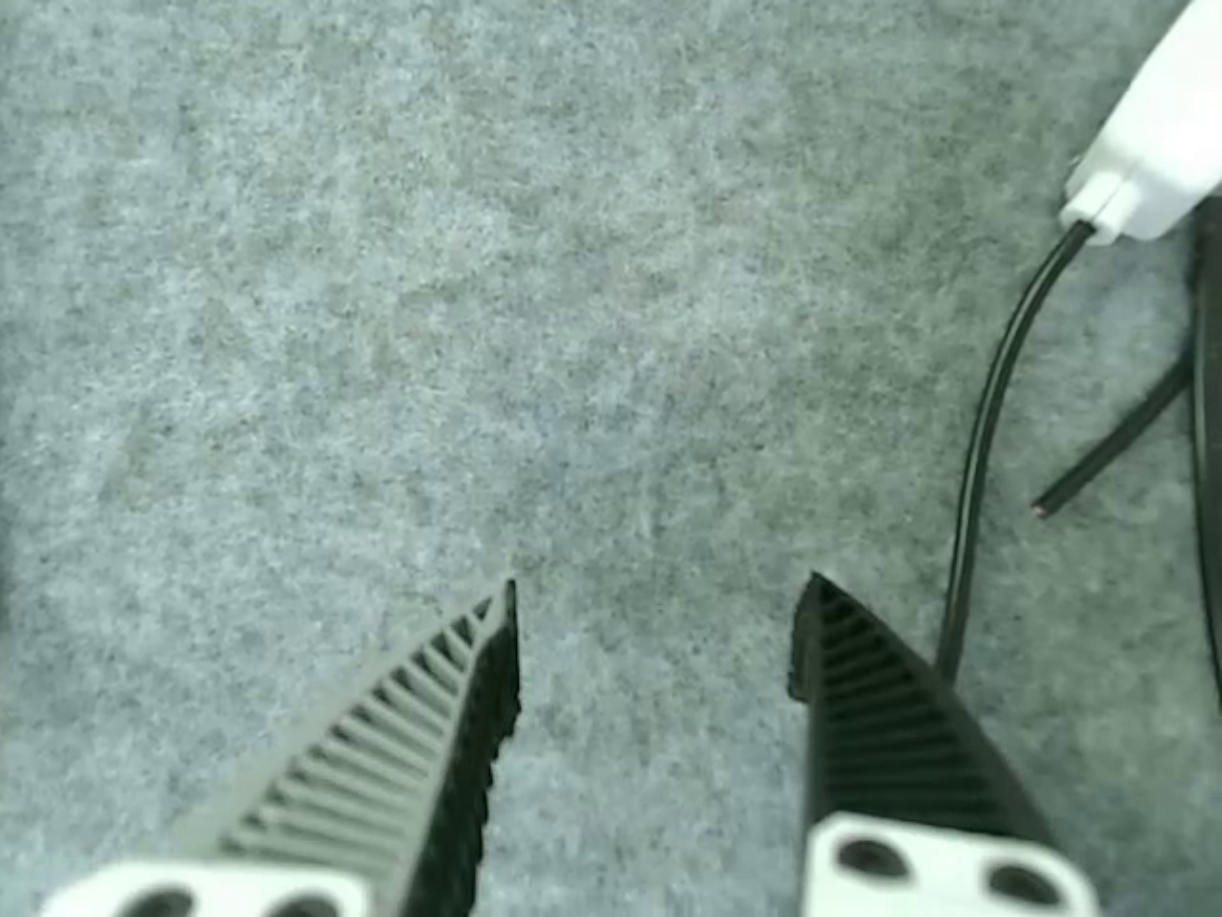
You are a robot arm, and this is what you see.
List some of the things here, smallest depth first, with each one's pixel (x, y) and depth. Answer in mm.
white power strip: [1158, 155]; 128 mm
black cable: [951, 637]; 141 mm
black cable: [1177, 379]; 143 mm

